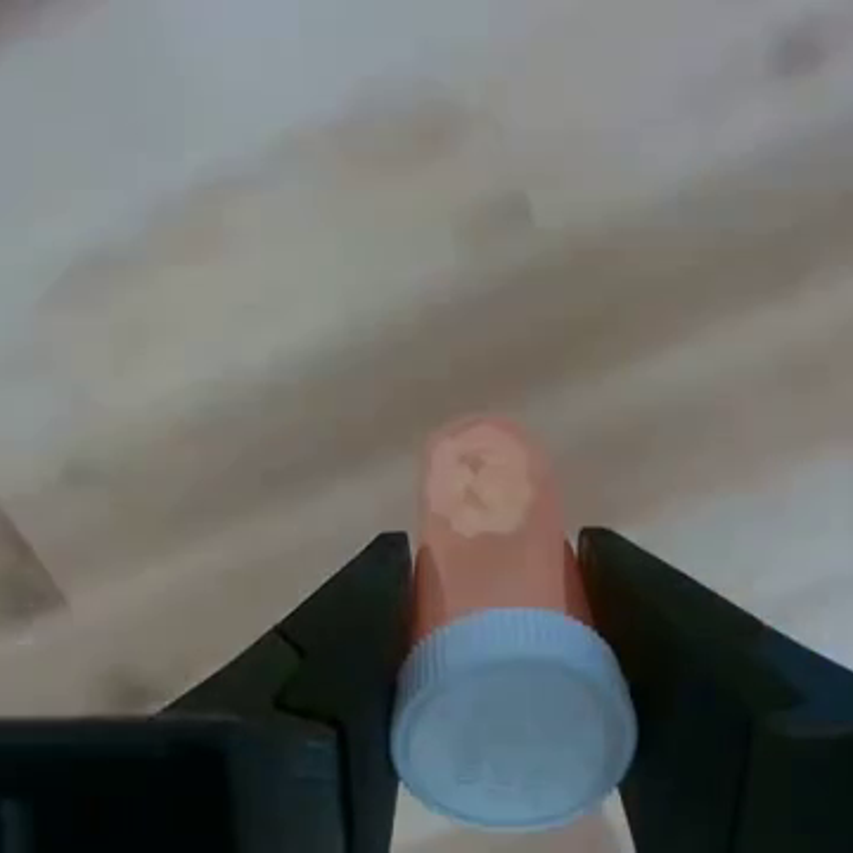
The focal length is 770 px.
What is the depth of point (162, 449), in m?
0.20
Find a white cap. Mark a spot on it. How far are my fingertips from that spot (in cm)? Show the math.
Where the fingertips would meet: at (491, 568), depth: about 11.0 cm
White cap: at (515, 730), depth: about 7.7 cm
Forward = object depth - fingertip depth = 7.7 - 11.0 = -3.3 cm
Right of the fingertips: about -0.1 cm
Down from the fingertips: about 1.1 cm
Total distance = sqrt(forward^2 + right^2 + down^2) = sqrt((-3.3)^2 + (-0.1)^2 + 1.1^2) = 3.5 cm
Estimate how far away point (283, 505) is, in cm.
21.2
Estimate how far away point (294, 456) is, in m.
0.21
